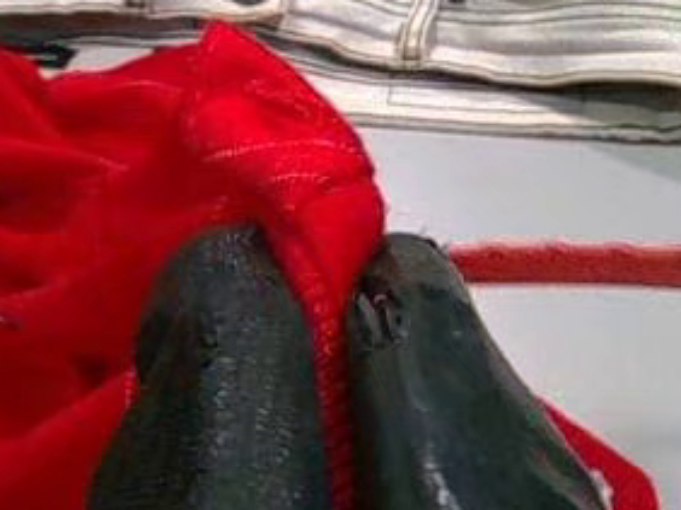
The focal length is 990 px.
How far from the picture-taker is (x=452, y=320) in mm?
74

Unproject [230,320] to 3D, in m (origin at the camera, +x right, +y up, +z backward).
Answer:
(-0.008, -0.005, -0.068)

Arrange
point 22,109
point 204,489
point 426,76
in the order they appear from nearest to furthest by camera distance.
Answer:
point 204,489, point 22,109, point 426,76

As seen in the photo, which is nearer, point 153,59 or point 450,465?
point 450,465

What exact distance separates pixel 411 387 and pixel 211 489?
0.61 inches

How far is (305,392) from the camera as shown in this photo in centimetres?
6.6

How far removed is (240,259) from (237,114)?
0.066ft

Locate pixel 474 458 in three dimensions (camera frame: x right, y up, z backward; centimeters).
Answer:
(0.8, -1.2, -6.2)

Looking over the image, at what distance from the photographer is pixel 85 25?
0.448 meters

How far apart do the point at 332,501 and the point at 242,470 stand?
0.011 m

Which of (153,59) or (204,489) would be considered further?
(153,59)

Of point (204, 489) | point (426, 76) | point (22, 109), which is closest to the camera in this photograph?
point (204, 489)

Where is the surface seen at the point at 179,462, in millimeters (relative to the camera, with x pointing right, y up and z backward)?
(-10, -13, -60)

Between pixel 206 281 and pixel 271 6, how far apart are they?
1.231ft

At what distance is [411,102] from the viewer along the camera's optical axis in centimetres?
42.1

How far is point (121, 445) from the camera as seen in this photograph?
0.065 meters

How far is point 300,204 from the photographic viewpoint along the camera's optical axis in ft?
0.250

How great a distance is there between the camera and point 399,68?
43.6cm

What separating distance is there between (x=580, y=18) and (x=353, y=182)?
0.347 metres

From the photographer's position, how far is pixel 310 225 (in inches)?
2.96

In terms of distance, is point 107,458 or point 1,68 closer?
point 107,458

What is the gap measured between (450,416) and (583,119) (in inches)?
14.01

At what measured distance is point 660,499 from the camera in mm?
275
